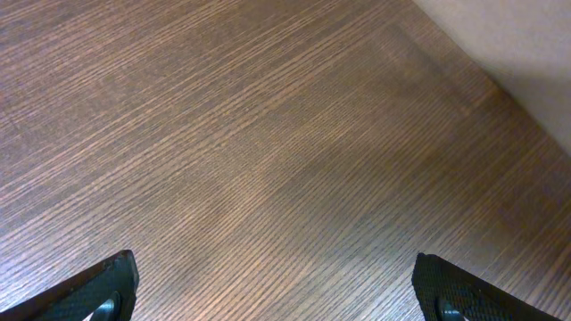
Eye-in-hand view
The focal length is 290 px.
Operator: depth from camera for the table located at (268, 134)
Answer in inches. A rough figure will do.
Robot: 8 inches
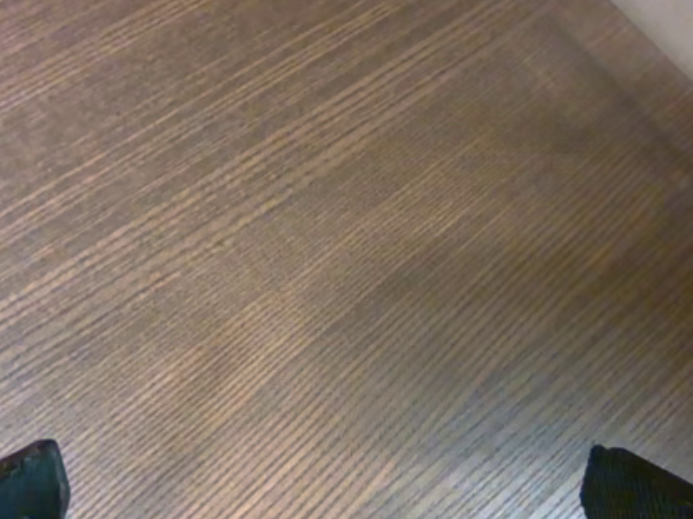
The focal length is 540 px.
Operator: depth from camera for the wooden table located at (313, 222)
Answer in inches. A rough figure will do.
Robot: 8 inches
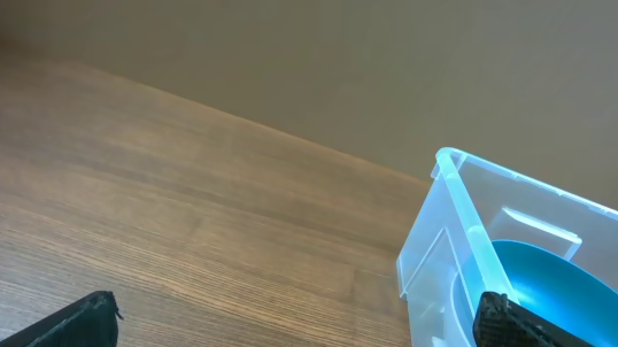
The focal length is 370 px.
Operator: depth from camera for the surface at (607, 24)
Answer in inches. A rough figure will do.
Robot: 20 inches
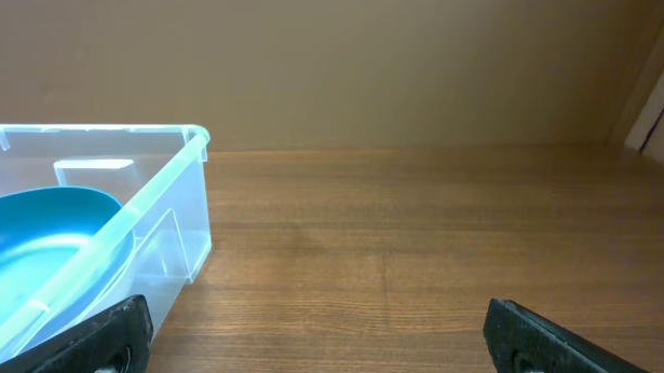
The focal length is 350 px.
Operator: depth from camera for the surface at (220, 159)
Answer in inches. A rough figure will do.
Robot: 24 inches
